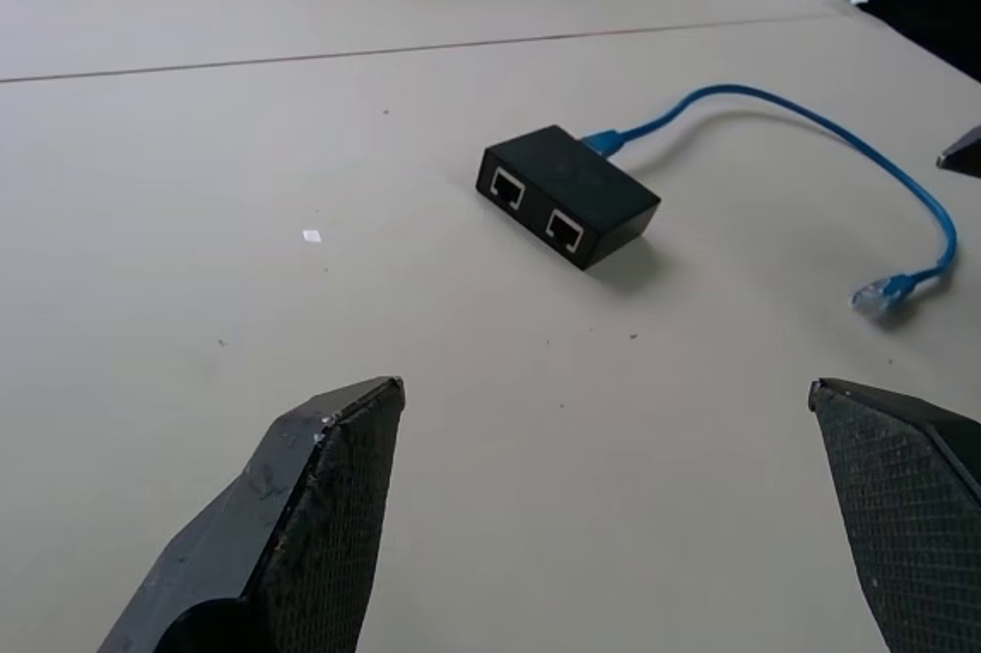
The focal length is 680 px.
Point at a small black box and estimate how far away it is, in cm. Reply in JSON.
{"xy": [544, 176], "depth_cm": 25.0}
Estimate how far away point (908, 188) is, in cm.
39.0
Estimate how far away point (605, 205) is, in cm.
25.0
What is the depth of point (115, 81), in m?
0.235
